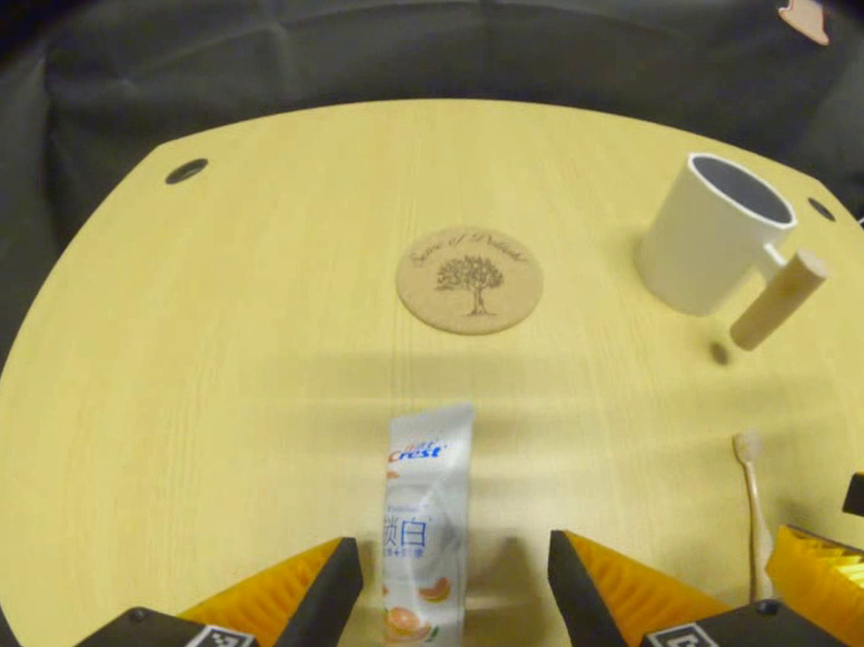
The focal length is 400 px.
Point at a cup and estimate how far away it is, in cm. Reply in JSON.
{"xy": [725, 220], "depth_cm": 16.9}
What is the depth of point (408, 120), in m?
0.361
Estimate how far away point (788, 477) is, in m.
0.186
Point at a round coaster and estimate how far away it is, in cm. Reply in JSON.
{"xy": [471, 283], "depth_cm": 24.0}
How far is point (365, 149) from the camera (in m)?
0.322
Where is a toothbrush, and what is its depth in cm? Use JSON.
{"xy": [747, 441], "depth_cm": 19.6}
